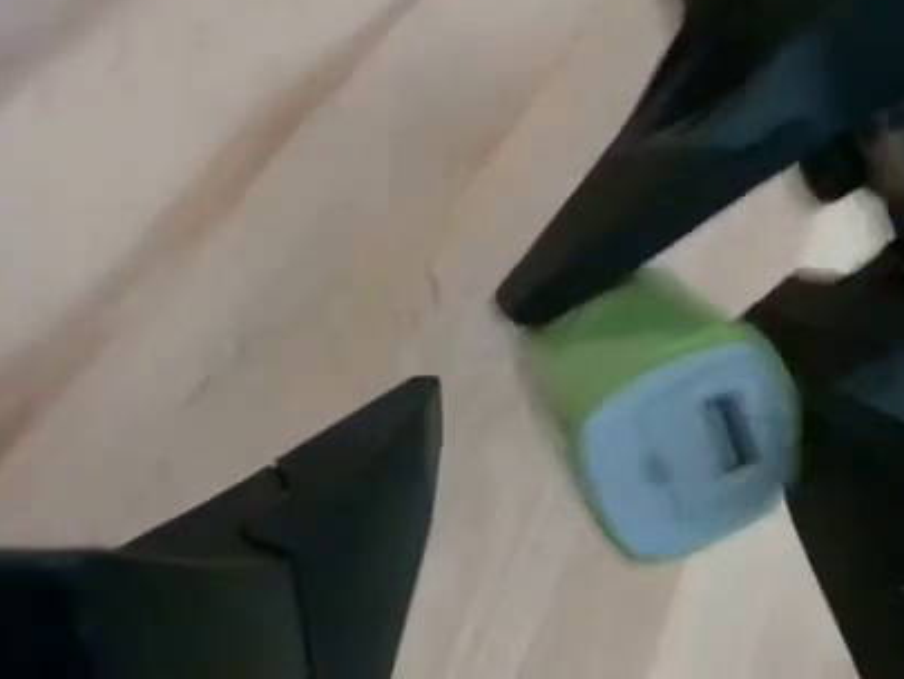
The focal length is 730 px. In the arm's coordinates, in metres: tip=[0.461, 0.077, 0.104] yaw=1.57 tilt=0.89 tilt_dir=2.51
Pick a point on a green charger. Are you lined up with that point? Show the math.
Green charger: at (661, 380)
Where the gripper would land if lowered vertically: (605, 405)
Gap right in the picture ≈ -0.013 m (measured in the arm's xy plane; from this camera angle, the point appears right of the landing spot)
Gap up in the picture ≈ -0.002 m
Picture right, in the arm's axes = (cos(yaw), sin(yaw)) = (cos(1.57), sin(1.57)) = (0.001, 1.000)
Picture up, in the arm's axes = (-sin(yaw), cos(yaw)) = (-1.000, 0.001)
Move = gap right · picture right + gap up · picture up = -0.013 · (0.001, 1.000) + (-0.002) · (-1.000, 0.001) = (0.002, -0.013) m
Goal = tip + move = (0.461, 0.077) + (0.002, -0.013) = (0.463, 0.064) m
Length of the move = √(0.002² + (-0.013)²) = 0.013 m
Lined up (within 0.02 m)? 0.013 < 0.02, so yes
